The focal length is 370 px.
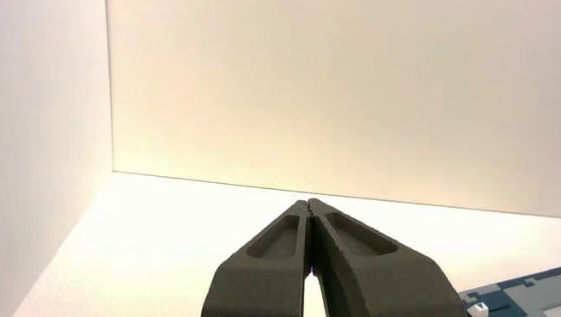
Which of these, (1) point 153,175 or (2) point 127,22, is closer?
(2) point 127,22

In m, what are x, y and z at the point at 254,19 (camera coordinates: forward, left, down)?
(0.576, 0.040, -0.218)

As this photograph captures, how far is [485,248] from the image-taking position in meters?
0.648

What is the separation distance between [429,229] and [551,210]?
315 millimetres

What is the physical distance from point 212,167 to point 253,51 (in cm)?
23.0

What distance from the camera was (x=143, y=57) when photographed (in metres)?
0.600

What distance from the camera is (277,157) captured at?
0.690 metres

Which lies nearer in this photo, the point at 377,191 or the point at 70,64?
the point at 70,64

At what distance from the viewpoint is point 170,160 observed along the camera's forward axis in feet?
2.256

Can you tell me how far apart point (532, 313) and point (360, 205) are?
12.72 inches

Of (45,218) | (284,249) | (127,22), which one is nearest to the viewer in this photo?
(284,249)

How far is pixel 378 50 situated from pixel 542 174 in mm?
432

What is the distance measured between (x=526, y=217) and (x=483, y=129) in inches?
8.98

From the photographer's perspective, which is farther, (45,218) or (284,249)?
(45,218)

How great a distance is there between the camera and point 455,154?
0.697 meters

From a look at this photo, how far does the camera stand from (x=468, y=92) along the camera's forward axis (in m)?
0.639

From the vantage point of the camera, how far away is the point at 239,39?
1.936ft

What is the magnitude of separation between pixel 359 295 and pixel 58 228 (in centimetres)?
54.6

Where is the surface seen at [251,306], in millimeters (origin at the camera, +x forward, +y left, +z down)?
(71, 6, 28)

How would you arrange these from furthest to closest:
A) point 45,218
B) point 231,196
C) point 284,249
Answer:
point 231,196, point 45,218, point 284,249

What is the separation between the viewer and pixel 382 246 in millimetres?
94

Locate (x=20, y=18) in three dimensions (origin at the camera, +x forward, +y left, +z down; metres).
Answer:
(0.374, 0.265, -0.143)

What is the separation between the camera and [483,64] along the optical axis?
617mm
